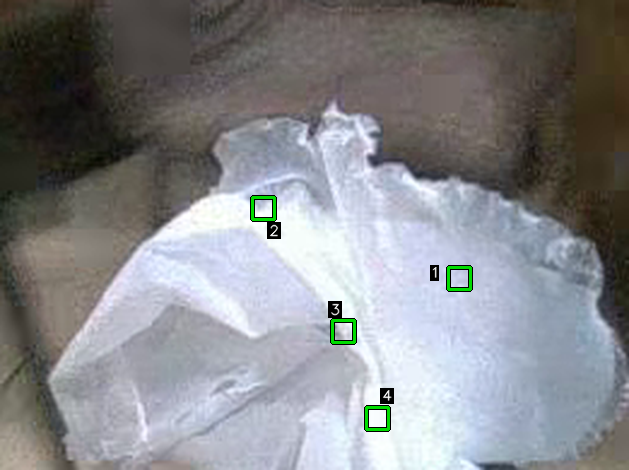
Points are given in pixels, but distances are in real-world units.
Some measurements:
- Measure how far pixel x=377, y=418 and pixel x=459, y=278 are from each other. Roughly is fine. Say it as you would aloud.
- two centimetres
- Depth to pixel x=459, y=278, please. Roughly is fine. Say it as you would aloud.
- nine centimetres
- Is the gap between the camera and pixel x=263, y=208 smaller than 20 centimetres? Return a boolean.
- true
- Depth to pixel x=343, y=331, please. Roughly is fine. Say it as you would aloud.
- eight centimetres
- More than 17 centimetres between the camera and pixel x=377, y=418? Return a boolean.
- false
